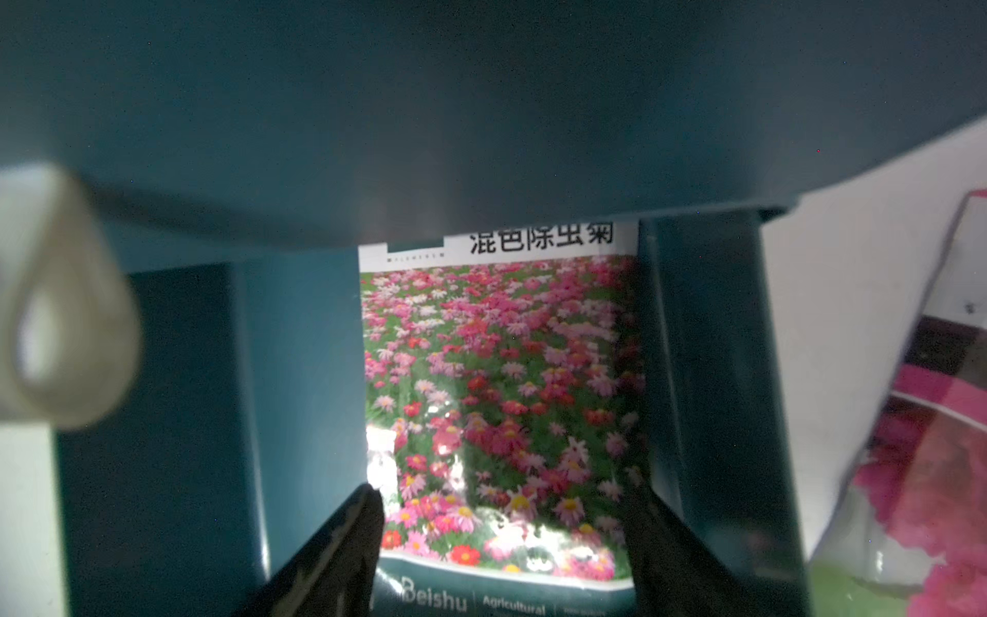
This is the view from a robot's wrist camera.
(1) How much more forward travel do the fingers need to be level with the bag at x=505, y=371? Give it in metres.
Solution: 0.05 m.
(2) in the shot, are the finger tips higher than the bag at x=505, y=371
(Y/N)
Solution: N.
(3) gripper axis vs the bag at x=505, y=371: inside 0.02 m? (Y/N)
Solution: Y
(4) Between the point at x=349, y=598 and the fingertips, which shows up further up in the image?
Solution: The fingertips.
